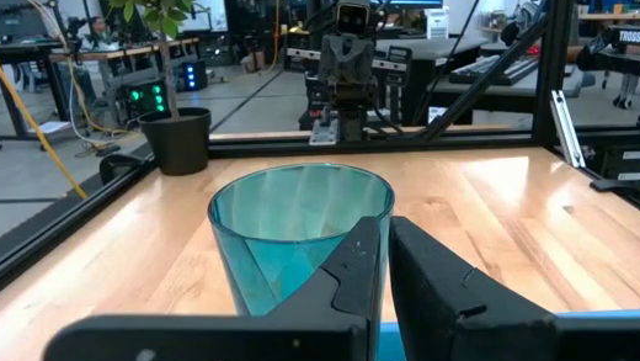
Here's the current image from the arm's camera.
### Guess how far the point at column 460, row 191 is from the lens.
approximately 0.57 m

### Give me the range from the camera to the point at column 25, row 8.
approximately 3.83 m

### how far away is the point at column 46, row 113 from the camera in this shot
approximately 4.36 m

### What's the camera-distance offset of the point at column 1, row 40 beyond the point at column 147, row 304?
approximately 3.40 m

